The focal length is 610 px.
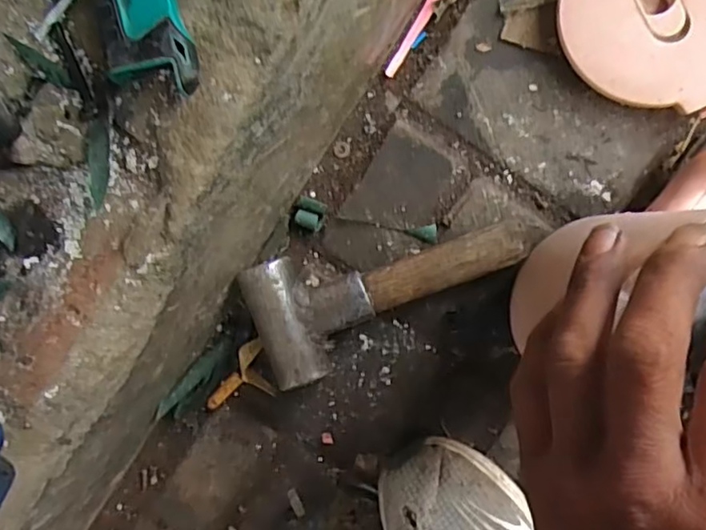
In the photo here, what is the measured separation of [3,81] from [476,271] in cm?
30.1

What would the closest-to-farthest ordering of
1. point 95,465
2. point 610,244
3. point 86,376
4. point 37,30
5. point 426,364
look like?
point 610,244
point 37,30
point 86,376
point 95,465
point 426,364

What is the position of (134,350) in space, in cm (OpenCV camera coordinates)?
(-12.4, 4.8, 34.6)

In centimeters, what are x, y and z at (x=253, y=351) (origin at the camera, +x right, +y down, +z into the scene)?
(-7.6, 6.5, 46.3)

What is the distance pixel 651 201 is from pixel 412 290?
0.588 feet

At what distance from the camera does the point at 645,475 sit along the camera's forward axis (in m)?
0.189

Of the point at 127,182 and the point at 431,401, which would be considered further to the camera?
the point at 431,401

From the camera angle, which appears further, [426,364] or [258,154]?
[426,364]

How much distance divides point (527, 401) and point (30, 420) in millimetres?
259

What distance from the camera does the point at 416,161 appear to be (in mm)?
441

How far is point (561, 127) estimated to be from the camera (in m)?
0.434

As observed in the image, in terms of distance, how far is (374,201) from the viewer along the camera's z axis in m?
0.450

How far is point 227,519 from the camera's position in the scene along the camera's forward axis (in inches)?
18.78

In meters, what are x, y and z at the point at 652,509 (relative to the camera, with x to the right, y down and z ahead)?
(0.092, 0.075, 0.187)

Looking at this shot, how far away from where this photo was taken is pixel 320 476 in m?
0.466

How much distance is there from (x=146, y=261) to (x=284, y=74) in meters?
0.117

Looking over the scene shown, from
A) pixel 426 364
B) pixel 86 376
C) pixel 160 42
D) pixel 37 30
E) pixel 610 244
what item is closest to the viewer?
pixel 610 244

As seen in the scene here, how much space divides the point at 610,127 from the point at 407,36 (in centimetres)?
15.9

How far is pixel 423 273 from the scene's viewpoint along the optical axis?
42.5 cm

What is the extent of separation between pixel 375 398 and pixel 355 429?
0.028 m

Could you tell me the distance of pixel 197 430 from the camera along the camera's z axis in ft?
1.571

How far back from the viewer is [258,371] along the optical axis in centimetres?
46.4

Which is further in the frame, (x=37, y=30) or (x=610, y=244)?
(x=37, y=30)
